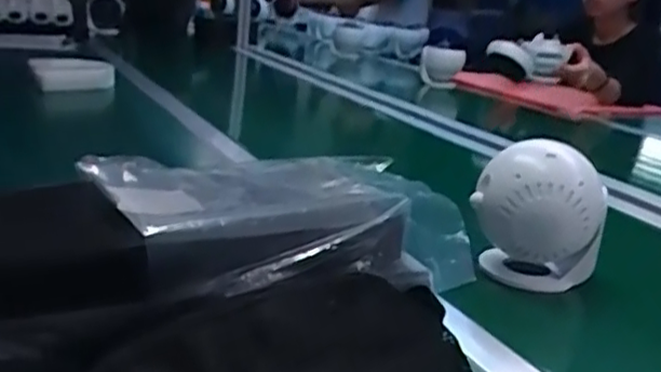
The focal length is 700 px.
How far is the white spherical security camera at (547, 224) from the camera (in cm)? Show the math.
Endpoints: (541, 138), (541, 292)
Real span ≈ 14.4 cm
Span in pixels = 292 − 138 = 154 px
Distance = focal length × real span ÷ span in pixels = 700 × 14.4 ÷ 154 = 65.5 cm
